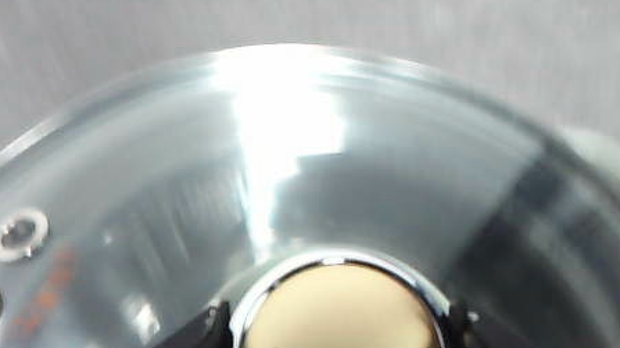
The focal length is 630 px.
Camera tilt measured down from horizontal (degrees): 60
